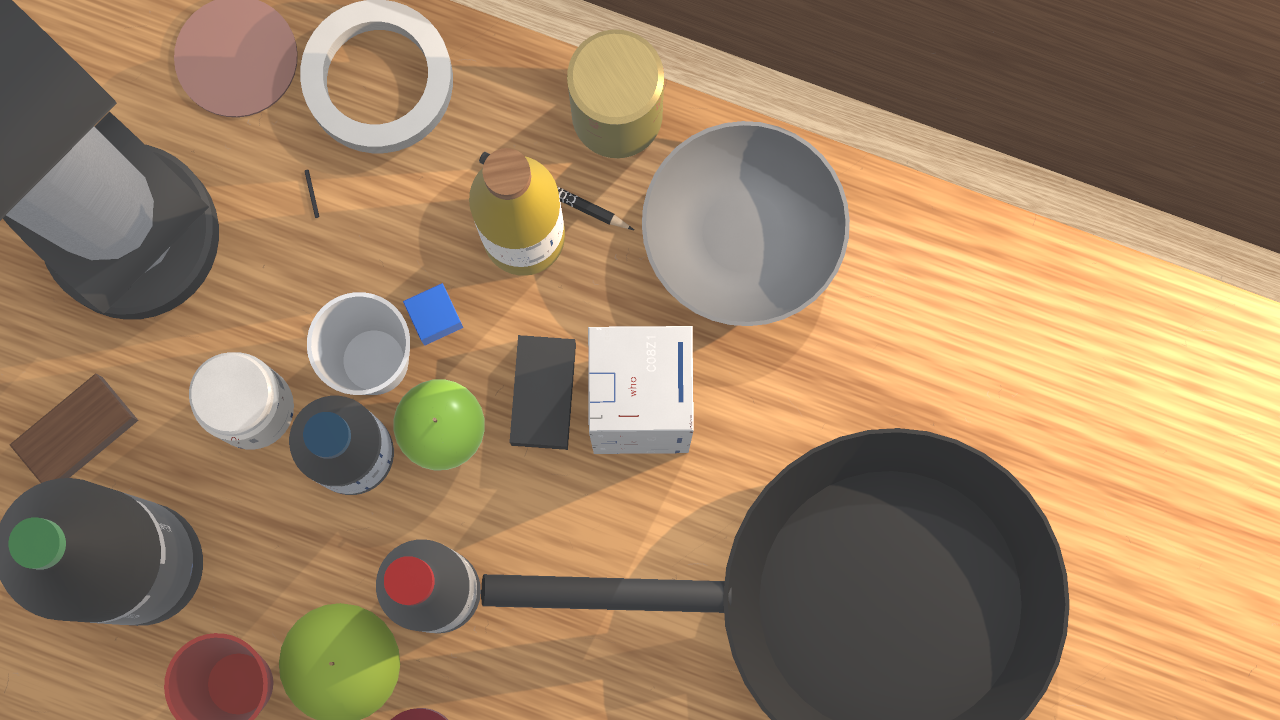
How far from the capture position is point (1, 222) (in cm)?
177.2

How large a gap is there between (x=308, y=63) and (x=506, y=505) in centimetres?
34.9

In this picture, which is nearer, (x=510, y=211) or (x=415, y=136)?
(x=510, y=211)

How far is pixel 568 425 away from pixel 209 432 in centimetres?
25.0

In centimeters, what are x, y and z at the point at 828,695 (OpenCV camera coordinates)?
(13.3, 23.7, 172.6)

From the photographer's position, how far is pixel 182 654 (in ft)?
5.391

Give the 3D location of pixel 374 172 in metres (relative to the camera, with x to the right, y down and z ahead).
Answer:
(-0.193, -0.136, 1.776)

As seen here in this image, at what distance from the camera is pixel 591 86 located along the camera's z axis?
1659 mm

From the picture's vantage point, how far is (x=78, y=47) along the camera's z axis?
1788mm

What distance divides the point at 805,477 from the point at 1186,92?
72.6cm

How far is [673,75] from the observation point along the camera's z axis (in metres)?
2.706

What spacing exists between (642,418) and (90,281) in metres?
0.387

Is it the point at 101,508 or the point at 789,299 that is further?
the point at 789,299

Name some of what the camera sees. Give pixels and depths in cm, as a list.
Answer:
- cube (433,314): 173.2 cm
- pan (871,586): 173.6 cm

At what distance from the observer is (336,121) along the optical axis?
1.756 meters

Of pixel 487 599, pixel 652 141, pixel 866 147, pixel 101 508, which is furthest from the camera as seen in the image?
pixel 866 147

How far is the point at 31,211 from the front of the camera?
133.8 cm

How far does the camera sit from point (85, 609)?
4.920 feet
